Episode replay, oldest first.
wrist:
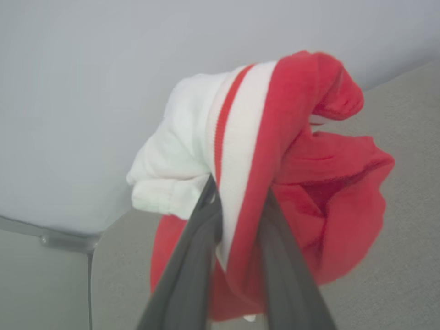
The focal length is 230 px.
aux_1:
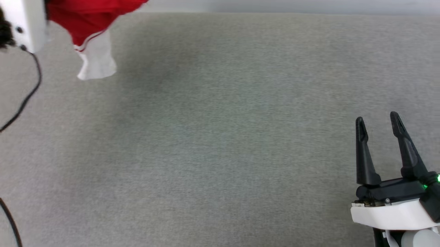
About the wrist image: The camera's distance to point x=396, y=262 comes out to 27.7 cm.
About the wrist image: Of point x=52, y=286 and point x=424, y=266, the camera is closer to point x=424, y=266.
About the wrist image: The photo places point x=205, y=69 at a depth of 44.8 cm.
